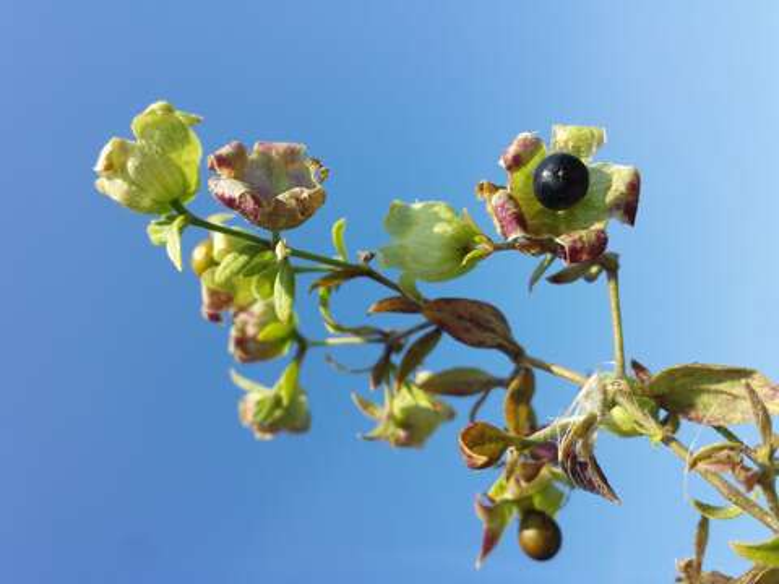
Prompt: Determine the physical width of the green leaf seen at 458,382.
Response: 0.4 centimeters

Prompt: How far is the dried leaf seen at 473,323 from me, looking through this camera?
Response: 17.5 centimeters

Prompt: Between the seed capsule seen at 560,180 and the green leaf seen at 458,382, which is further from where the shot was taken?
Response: The green leaf

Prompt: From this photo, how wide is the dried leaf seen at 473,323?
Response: 0.6 centimeters

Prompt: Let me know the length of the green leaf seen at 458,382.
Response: 1.3 centimeters

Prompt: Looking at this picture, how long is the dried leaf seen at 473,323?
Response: 1.5 centimeters

